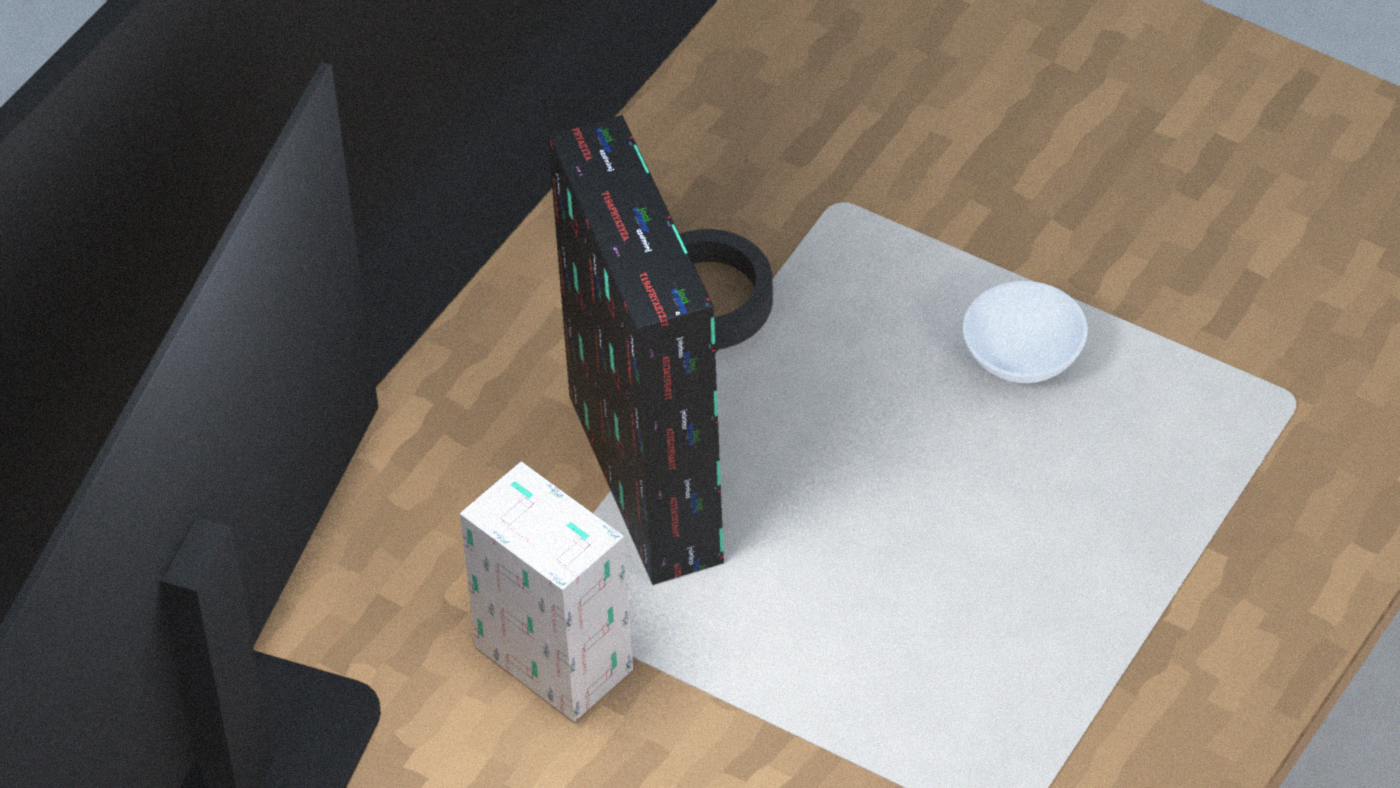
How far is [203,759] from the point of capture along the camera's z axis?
2.99 meters

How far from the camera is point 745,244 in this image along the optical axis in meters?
3.34

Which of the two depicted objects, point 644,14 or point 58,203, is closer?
point 58,203

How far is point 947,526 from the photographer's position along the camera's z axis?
319.2 cm

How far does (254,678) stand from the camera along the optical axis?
2984mm

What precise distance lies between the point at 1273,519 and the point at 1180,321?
0.20 meters

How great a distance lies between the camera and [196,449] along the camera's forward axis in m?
2.84

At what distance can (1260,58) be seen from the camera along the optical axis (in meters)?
3.48

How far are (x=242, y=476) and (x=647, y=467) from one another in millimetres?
297

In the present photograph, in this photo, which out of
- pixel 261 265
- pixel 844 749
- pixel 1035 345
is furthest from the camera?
pixel 1035 345

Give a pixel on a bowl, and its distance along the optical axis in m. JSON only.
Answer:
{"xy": [1025, 331], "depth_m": 3.301}

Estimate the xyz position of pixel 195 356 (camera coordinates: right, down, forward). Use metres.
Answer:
(-0.322, -0.024, 2.792)

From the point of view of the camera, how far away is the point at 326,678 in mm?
3113

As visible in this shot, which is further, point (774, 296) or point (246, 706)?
point (774, 296)

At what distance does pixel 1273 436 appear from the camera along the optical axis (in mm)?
3236

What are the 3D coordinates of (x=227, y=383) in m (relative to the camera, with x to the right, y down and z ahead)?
(-0.309, -0.007, 2.862)

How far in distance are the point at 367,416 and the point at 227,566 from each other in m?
0.31

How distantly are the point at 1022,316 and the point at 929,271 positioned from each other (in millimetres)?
88
